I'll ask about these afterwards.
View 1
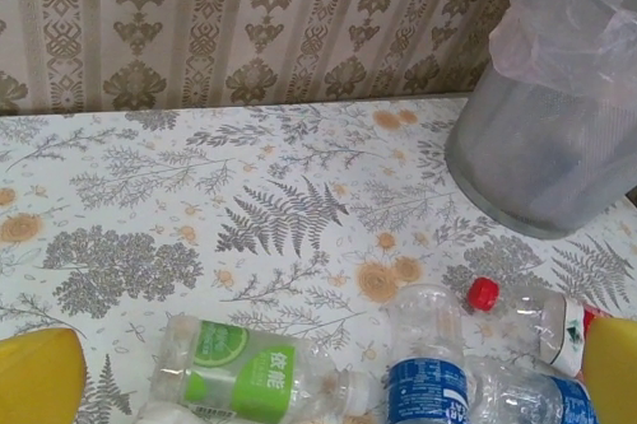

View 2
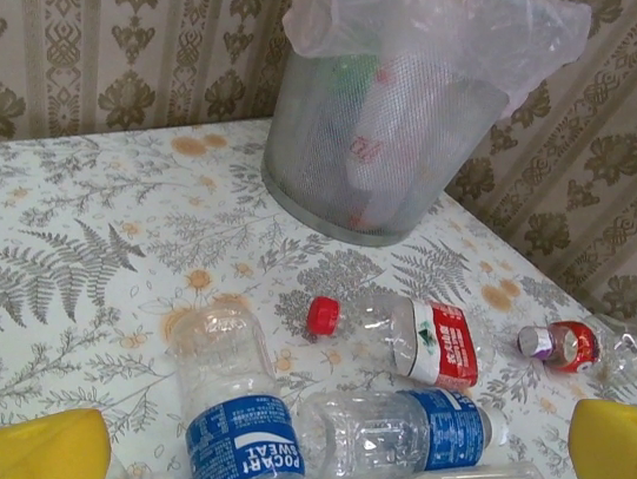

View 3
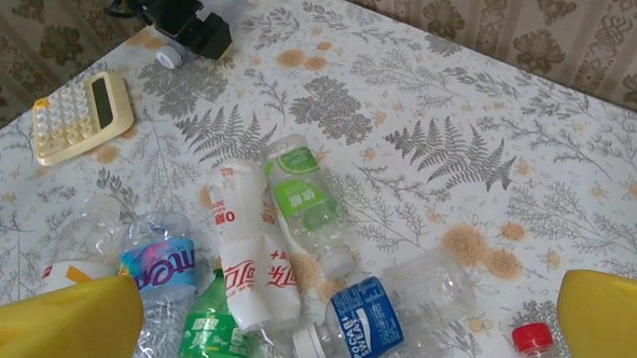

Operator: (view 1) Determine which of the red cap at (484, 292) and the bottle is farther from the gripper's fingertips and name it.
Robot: the red cap
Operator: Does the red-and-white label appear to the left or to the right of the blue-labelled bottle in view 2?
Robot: right
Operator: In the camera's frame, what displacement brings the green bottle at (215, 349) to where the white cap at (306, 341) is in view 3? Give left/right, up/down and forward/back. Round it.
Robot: 8 cm right, 0 cm up, 1 cm forward
